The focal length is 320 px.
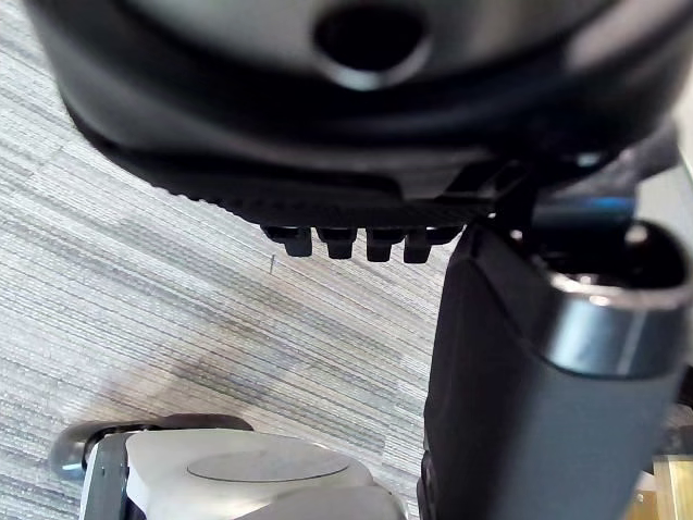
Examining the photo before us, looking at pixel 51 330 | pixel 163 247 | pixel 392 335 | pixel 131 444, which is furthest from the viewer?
pixel 392 335

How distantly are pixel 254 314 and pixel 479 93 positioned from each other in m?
0.436

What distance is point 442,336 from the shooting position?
66mm

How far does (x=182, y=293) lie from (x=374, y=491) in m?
0.387

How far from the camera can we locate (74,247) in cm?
39.1

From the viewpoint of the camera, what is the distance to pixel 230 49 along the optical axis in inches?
1.67

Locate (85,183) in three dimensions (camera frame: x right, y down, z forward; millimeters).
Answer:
(-321, -94, 418)

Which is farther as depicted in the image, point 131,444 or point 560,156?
point 131,444

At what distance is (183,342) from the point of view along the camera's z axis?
0.398m

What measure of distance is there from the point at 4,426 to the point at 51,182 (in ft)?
0.891

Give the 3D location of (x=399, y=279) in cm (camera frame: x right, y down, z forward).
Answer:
(9.5, 3.4, 57.0)

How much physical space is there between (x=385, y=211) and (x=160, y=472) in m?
0.146

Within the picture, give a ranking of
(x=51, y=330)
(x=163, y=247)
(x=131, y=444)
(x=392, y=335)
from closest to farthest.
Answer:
(x=131, y=444)
(x=51, y=330)
(x=163, y=247)
(x=392, y=335)

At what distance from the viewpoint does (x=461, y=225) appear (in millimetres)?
73

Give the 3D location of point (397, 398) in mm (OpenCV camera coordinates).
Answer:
(79, 214, 486)

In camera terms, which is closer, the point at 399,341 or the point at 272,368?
the point at 272,368

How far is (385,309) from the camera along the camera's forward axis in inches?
21.03

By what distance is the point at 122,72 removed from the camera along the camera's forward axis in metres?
0.044

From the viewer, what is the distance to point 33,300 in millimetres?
360

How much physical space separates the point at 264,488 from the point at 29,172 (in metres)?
0.483

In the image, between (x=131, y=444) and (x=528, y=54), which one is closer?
(x=528, y=54)

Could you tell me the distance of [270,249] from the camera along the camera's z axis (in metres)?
0.487

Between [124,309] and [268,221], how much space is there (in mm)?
398
